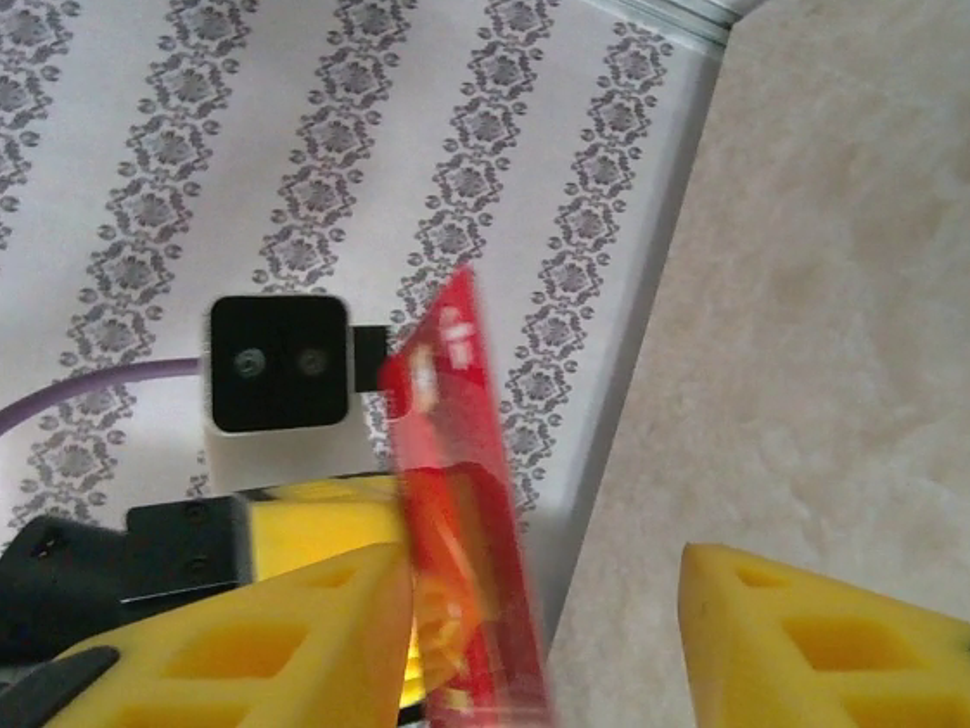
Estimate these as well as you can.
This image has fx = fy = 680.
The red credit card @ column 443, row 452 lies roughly 1.2 in from the fingertips.
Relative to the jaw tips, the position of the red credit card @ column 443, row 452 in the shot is higher.
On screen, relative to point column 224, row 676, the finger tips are higher.
